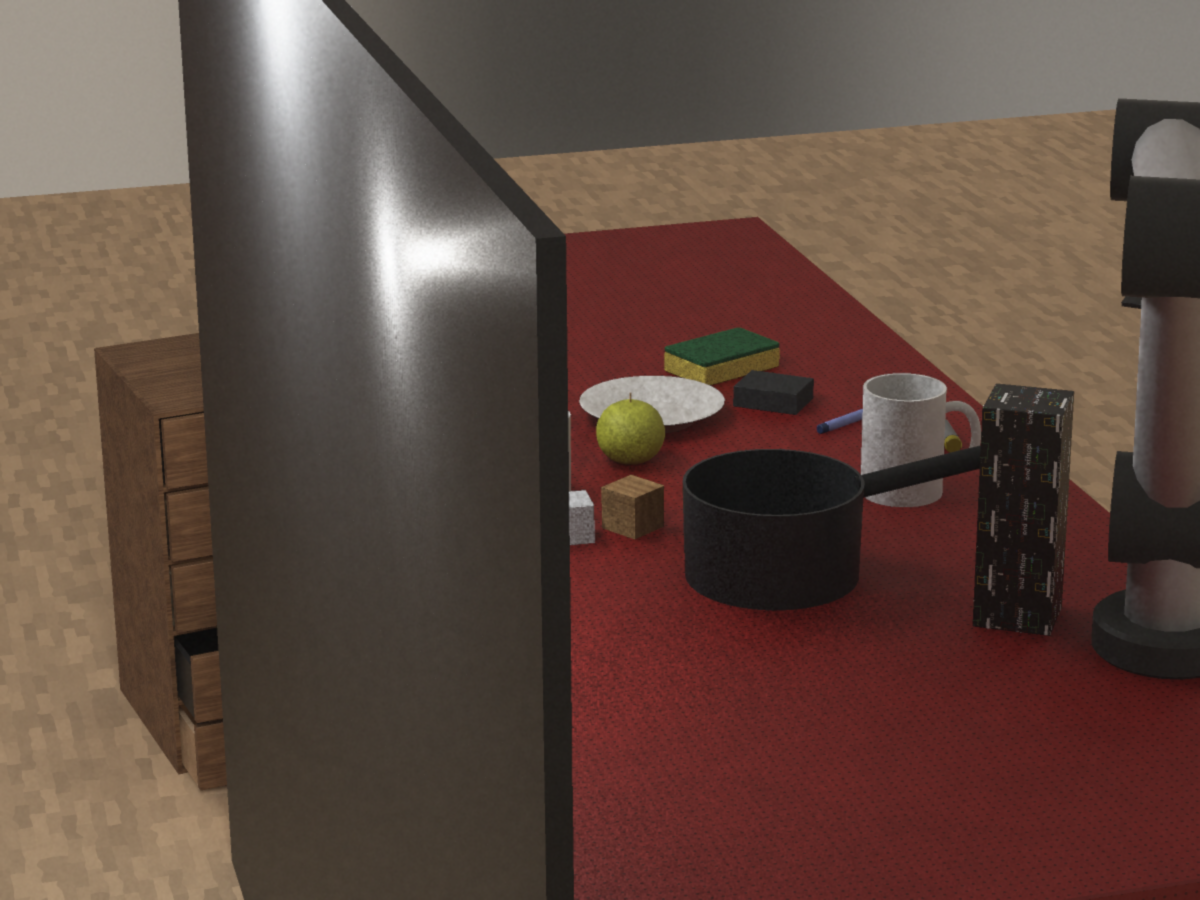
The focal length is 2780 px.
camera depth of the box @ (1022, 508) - 2.47 meters
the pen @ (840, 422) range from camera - 3.00 meters
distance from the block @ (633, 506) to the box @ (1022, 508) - 0.42 meters
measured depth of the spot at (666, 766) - 2.27 meters
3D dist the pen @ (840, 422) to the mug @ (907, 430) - 0.24 meters
